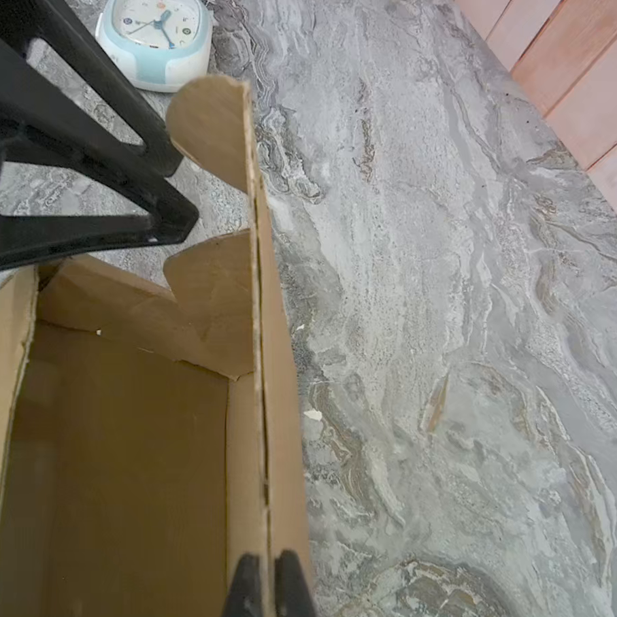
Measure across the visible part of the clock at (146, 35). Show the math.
True span ≈ 9.5 cm
Opposite edges: (97, 27), (209, 46)
Apparent span = sqrt((209 - 97)^2 + (46 - 27)^2) = 114 px
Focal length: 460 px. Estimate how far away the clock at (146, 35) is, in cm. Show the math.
Depth = focal length * true span / apparent span = 460 * 9.5 / 114 = 38.3 cm
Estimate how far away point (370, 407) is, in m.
0.330
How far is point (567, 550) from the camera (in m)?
0.312
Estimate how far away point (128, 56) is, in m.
0.385
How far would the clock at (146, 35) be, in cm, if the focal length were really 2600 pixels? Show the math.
Depth = focal length * true span / apparent span = 2600 * 9.5 / 114 = 216.7 cm
